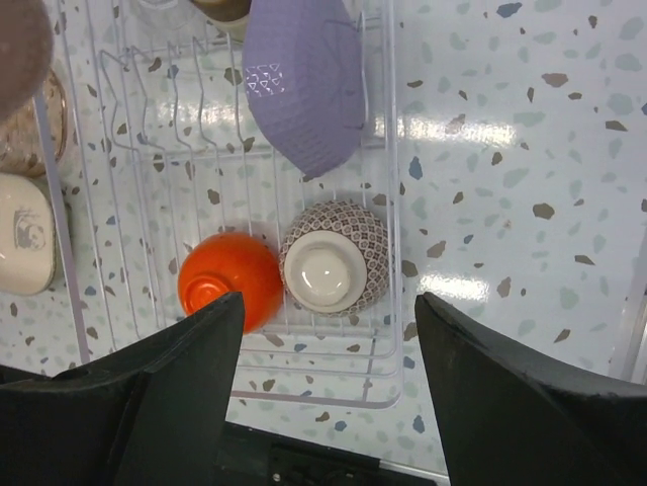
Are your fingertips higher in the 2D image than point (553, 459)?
Yes.
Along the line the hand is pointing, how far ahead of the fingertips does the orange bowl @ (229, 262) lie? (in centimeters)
14.8 cm ahead.
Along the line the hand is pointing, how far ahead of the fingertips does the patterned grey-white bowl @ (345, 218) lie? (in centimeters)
16.5 cm ahead.
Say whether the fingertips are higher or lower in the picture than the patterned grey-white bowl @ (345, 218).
In the picture, the fingertips appear lower than the patterned grey-white bowl @ (345, 218).
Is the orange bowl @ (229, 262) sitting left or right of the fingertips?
I'm going with left.
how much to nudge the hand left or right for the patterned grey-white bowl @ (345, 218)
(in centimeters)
My estimate is 1.3 cm right.
